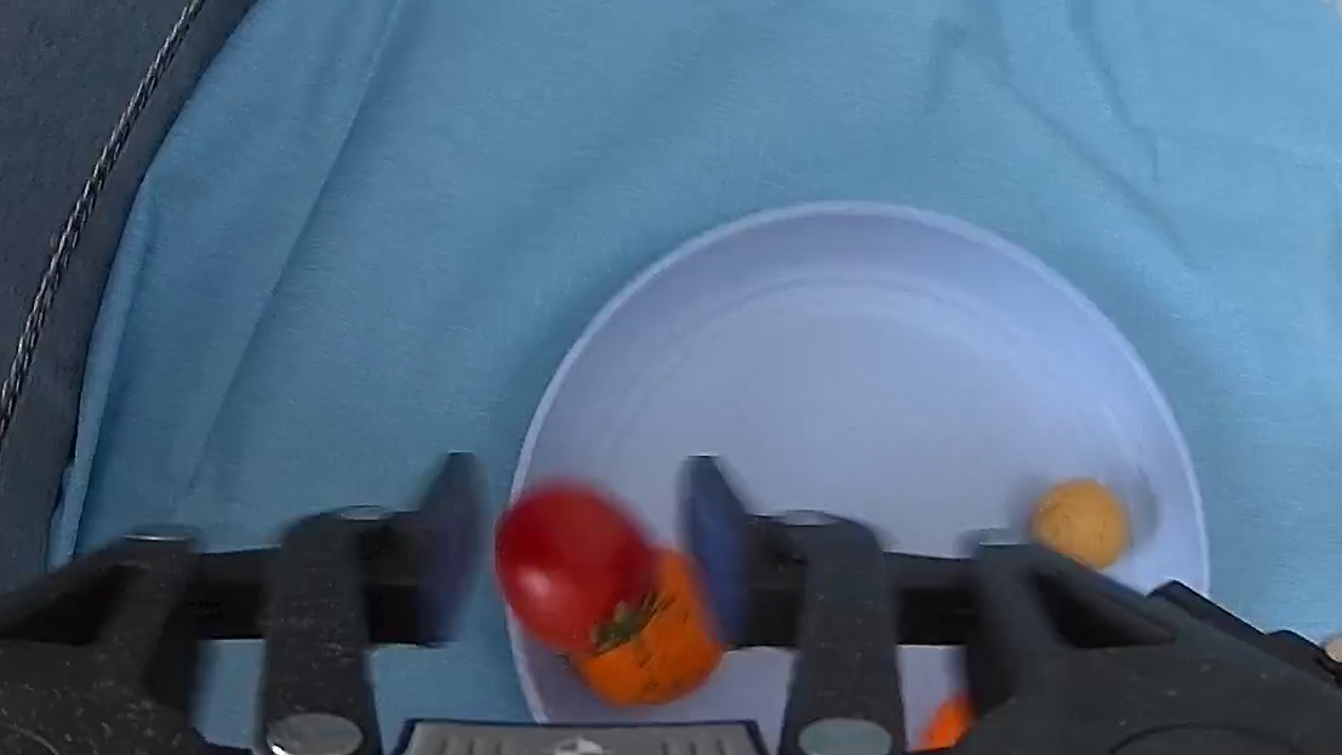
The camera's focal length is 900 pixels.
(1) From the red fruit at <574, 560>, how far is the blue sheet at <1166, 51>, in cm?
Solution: 33.7 cm or so.
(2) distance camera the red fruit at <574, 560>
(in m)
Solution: Close to 0.186 m.
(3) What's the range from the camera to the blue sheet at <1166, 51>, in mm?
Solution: It's 333 mm away.
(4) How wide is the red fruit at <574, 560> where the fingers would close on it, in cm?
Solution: Probably around 3.3 cm.
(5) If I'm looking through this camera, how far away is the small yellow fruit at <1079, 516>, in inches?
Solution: Its depth is about 8.5 in.
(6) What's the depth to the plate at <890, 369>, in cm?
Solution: About 24.7 cm from the camera.
